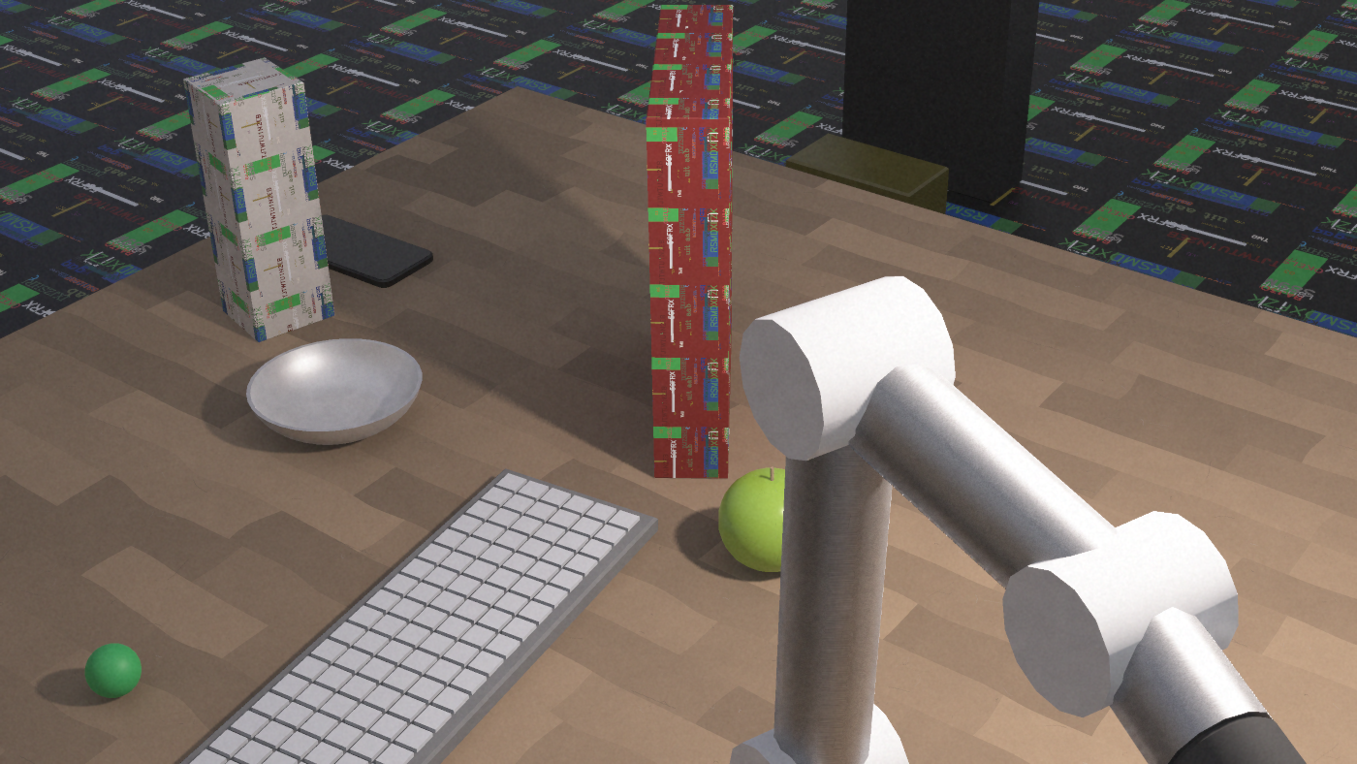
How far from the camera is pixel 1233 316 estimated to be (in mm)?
1507

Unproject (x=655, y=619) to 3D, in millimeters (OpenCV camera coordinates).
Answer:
(-15, 158, 1181)

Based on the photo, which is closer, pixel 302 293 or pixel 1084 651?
pixel 1084 651

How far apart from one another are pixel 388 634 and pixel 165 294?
0.550 meters

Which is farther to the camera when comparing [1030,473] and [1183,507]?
[1183,507]

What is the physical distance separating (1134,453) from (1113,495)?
2.39 inches

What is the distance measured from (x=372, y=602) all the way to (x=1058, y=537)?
0.596 meters

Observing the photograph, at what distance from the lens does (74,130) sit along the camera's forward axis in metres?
3.807

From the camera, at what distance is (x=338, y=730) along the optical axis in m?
1.070

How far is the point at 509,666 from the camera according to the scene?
3.680 feet

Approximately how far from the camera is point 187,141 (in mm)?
3754

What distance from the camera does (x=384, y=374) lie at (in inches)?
55.80

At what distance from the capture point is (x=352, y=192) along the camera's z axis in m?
1.730

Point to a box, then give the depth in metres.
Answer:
(691,238), 1.209 metres

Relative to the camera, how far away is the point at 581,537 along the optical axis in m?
1.229

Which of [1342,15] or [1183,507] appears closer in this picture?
[1183,507]

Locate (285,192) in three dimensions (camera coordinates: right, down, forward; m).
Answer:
(-0.320, -0.154, 1.444)

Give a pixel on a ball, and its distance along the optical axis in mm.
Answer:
[112, 670], 1102 mm

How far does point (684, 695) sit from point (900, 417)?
17.51 inches
